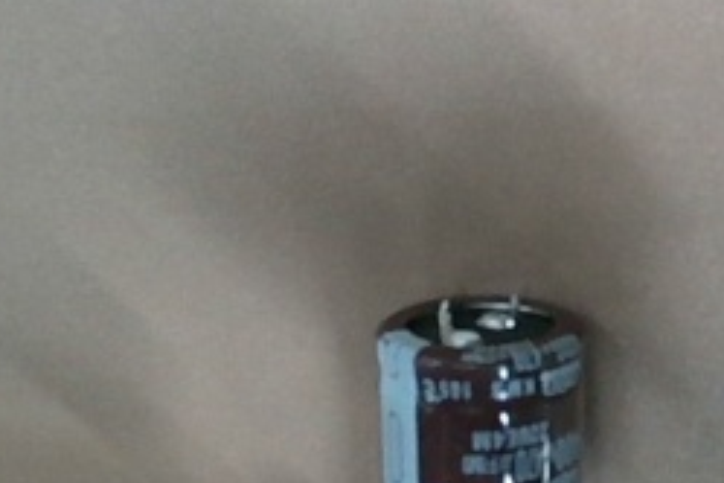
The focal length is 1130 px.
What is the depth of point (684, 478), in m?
0.18
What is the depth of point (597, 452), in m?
0.18
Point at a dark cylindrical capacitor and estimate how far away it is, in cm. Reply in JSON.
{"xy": [481, 373], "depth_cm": 15.4}
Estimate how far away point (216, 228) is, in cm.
17.6
